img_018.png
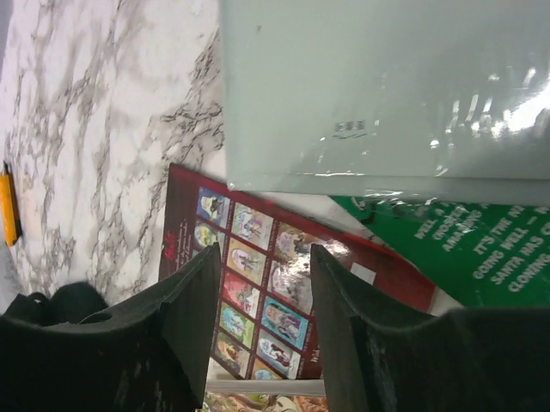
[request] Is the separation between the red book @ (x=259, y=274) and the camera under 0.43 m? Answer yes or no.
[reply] Yes.
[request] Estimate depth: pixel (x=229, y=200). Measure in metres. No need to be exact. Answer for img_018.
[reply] 0.21 m.
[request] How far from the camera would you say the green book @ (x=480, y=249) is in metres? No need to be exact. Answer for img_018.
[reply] 0.11 m.
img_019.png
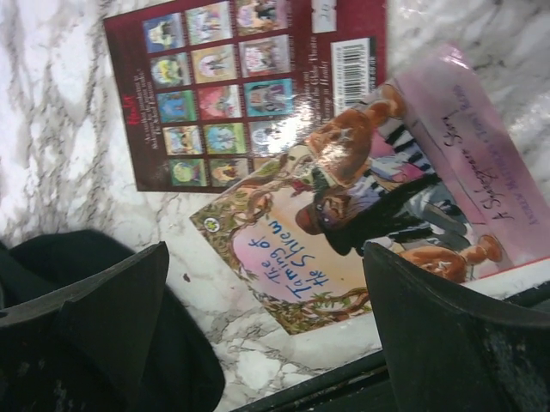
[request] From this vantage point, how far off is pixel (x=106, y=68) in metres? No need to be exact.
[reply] 0.26 m.
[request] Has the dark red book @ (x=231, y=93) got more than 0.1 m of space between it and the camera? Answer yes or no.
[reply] Yes.
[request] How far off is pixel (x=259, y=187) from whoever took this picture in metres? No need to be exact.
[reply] 0.22 m.
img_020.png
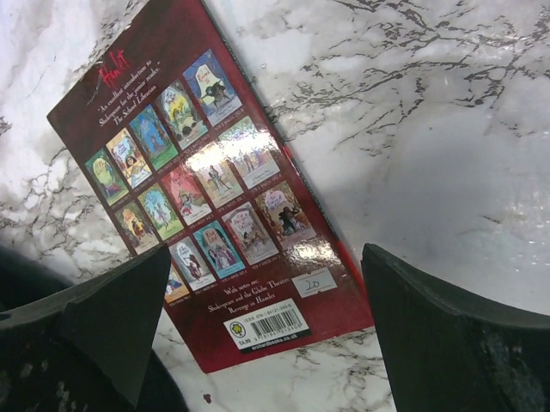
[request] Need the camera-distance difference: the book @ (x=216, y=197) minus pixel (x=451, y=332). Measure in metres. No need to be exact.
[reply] 0.11 m.
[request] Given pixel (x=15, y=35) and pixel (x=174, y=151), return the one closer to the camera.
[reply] Pixel (x=174, y=151).
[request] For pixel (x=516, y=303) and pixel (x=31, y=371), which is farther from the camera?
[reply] Pixel (x=516, y=303).
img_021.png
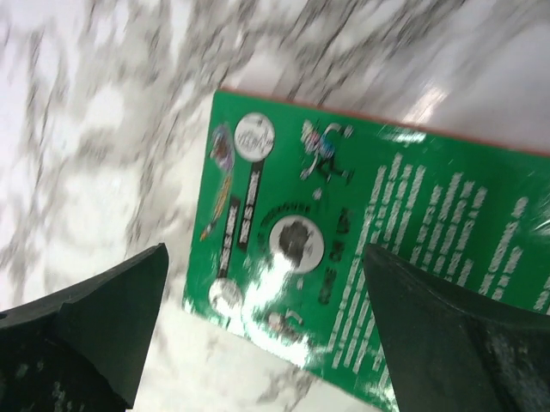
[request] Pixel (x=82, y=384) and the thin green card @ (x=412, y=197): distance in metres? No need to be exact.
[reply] 0.13 m.
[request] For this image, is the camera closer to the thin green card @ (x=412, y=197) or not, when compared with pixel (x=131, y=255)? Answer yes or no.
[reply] Yes.
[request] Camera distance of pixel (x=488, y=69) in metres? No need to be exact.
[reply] 0.13 m.
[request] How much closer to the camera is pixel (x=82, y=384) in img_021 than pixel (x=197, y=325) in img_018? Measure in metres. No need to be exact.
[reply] 0.02 m.
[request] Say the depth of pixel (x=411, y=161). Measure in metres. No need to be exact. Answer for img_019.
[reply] 0.18 m.
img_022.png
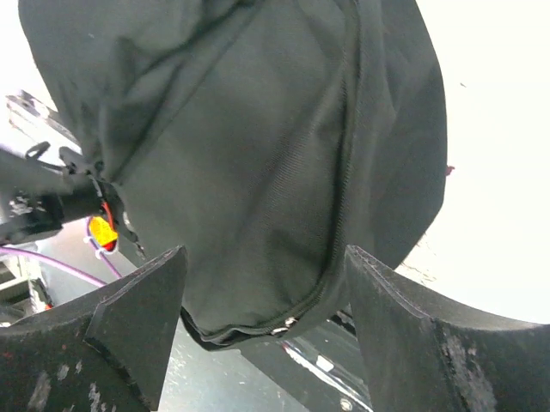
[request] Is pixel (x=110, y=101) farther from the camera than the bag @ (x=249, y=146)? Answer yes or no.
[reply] Yes.
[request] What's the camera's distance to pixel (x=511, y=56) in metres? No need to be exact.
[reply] 0.18 m.
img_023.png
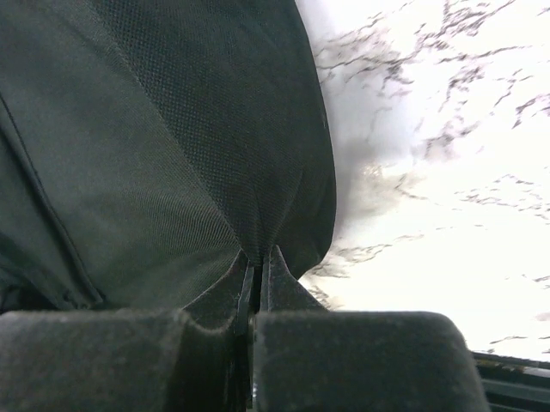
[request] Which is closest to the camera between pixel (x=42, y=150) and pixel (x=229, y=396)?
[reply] Pixel (x=229, y=396).
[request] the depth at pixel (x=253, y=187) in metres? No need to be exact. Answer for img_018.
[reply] 0.15 m.
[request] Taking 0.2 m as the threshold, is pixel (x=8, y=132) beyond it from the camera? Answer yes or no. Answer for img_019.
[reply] Yes.
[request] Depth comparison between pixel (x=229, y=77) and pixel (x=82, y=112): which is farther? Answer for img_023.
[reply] Pixel (x=82, y=112).
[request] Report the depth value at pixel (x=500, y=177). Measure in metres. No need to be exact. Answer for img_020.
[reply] 0.13 m.
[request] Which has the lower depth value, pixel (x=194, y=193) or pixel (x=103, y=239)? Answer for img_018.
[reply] Pixel (x=194, y=193).
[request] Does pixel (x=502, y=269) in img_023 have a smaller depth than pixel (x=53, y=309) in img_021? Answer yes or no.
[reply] No.
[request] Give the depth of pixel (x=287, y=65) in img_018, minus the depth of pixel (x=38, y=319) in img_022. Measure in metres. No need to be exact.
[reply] 0.05 m.
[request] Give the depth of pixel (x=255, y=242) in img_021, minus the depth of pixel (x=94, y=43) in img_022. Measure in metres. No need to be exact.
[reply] -0.05 m.
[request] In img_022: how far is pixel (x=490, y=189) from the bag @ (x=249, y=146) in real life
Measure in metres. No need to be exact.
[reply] 0.15 m.
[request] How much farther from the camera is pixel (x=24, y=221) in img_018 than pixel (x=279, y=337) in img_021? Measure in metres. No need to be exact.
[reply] 0.39 m.
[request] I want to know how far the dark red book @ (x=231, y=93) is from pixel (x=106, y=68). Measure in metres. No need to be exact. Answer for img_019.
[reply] 0.12 m.
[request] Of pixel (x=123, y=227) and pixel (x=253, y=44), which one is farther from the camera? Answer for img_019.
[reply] Pixel (x=123, y=227).
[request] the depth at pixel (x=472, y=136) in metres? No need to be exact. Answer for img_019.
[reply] 0.16 m.
